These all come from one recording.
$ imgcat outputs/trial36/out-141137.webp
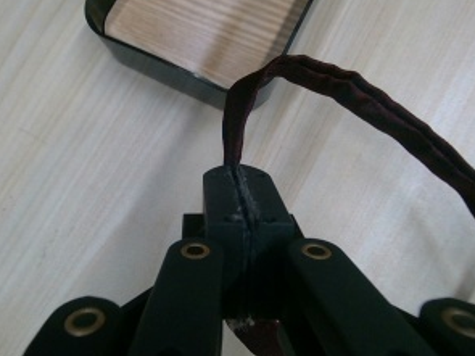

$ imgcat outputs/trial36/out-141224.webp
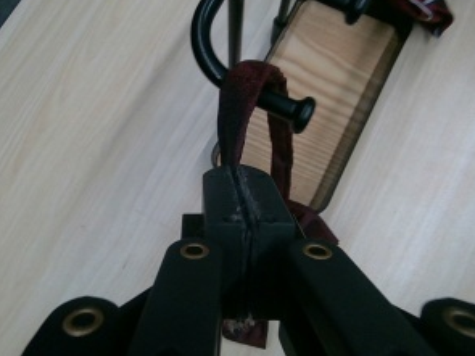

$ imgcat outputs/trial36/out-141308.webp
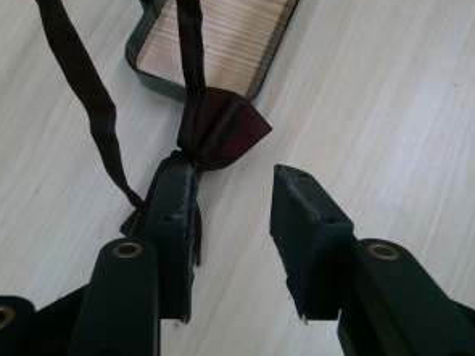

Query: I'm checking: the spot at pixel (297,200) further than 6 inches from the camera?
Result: No.
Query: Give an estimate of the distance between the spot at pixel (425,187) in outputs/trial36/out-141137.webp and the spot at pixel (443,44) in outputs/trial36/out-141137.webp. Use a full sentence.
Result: The real-world distance between the spot at pixel (425,187) in outputs/trial36/out-141137.webp and the spot at pixel (443,44) in outputs/trial36/out-141137.webp is approximately 3.0 inches.
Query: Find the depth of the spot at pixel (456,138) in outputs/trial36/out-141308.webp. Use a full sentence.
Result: In camera coordinates, the spot at pixel (456,138) in outputs/trial36/out-141308.webp has a depth of 10.1 inches.
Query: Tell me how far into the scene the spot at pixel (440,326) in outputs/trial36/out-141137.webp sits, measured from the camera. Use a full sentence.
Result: The camera depth at the spot at pixel (440,326) in outputs/trial36/out-141137.webp is 2.3 inches.
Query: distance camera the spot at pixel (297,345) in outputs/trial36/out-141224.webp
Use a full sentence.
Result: The spot at pixel (297,345) in outputs/trial36/out-141224.webp is at a depth of 2.8 inches.
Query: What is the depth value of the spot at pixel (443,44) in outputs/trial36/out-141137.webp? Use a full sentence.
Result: Measured from the camera, the spot at pixel (443,44) in outputs/trial36/out-141137.webp is 7.5 inches away.
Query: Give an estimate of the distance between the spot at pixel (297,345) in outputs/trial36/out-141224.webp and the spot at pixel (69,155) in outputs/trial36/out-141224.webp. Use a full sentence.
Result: In the real scene, the spot at pixel (297,345) in outputs/trial36/out-141224.webp and the spot at pixel (69,155) in outputs/trial36/out-141224.webp are separated by 11.8 inches, point to point.
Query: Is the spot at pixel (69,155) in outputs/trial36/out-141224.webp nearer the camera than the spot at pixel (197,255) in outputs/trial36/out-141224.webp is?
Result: No.
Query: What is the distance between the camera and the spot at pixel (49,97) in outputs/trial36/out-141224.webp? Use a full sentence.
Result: The distance between the camera and the spot at pixel (49,97) in outputs/trial36/out-141224.webp comes out to 12.8 inches.
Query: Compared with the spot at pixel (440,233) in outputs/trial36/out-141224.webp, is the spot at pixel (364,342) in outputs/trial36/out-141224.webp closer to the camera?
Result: Yes.
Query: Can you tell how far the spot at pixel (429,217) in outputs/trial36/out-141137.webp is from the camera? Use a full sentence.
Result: Measured from the camera, the spot at pixel (429,217) in outputs/trial36/out-141137.webp is 6.9 inches away.
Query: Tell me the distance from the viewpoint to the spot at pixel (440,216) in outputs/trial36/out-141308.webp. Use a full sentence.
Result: The range from the camera to the spot at pixel (440,216) in outputs/trial36/out-141308.webp is 9.8 inches.
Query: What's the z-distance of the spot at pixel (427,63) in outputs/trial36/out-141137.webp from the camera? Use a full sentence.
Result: The range from the camera to the spot at pixel (427,63) in outputs/trial36/out-141137.webp is 7.4 inches.
